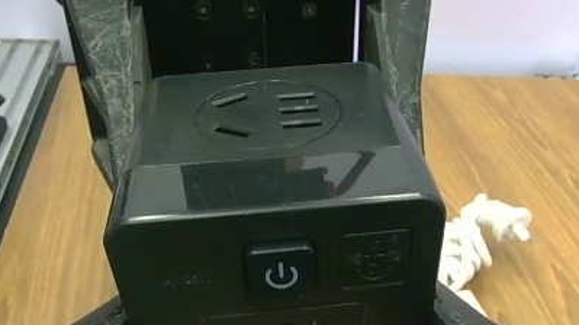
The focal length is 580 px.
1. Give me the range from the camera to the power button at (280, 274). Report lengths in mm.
103mm
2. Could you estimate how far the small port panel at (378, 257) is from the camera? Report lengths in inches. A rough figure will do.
4in
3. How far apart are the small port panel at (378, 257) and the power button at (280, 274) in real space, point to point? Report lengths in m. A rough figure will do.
0.02m
